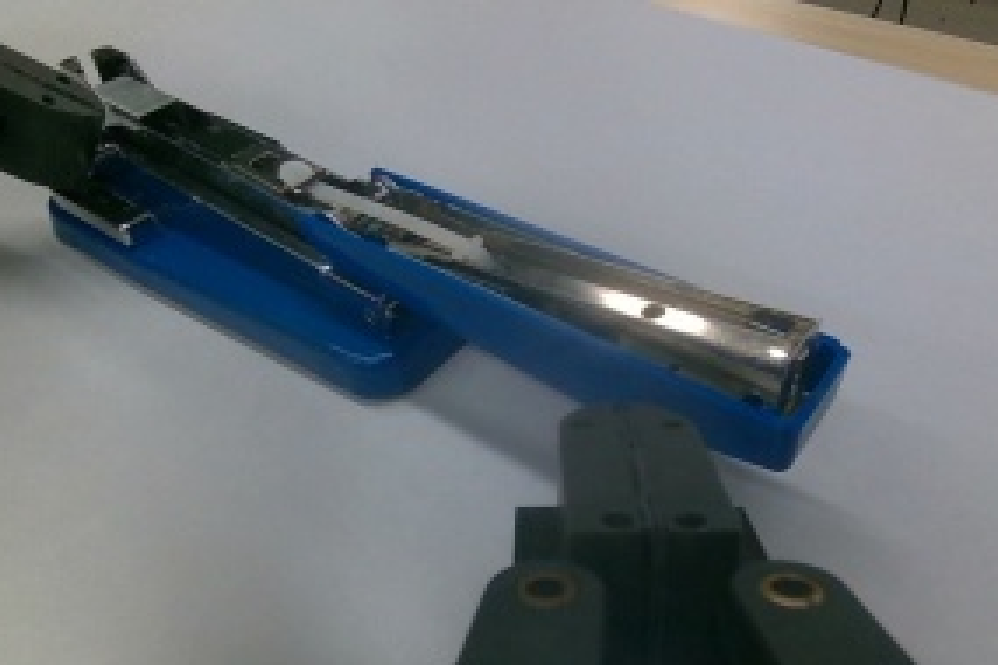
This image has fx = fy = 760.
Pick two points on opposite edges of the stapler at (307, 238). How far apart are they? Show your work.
Actual size ~ 4.4 cm
Edge pixels: (264, 351), (334, 171)
Apparent size = sqrt((334 - 264)**2 + (351 - 171)**2) = 193 px
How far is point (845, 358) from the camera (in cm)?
12.7
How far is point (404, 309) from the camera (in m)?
0.168
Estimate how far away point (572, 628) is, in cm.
6.1
